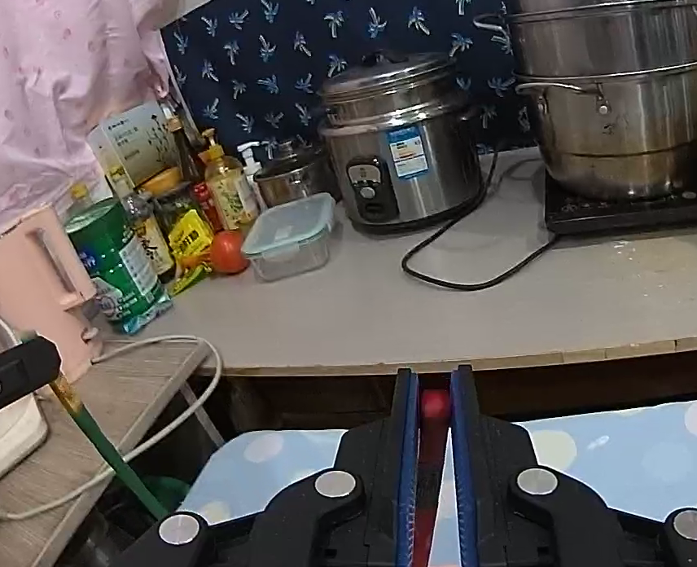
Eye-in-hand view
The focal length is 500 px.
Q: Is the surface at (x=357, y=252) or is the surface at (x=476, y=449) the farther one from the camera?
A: The surface at (x=357, y=252).
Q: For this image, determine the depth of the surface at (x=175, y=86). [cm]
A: 116 cm.
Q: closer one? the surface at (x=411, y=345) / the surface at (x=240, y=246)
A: The surface at (x=411, y=345).
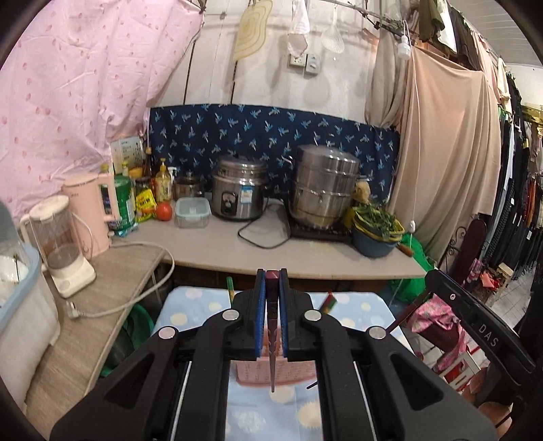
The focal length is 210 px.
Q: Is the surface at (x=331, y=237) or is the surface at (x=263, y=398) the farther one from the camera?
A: The surface at (x=331, y=237).
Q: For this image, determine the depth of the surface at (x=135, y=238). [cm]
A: 67 cm.
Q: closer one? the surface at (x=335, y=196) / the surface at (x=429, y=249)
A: The surface at (x=335, y=196).
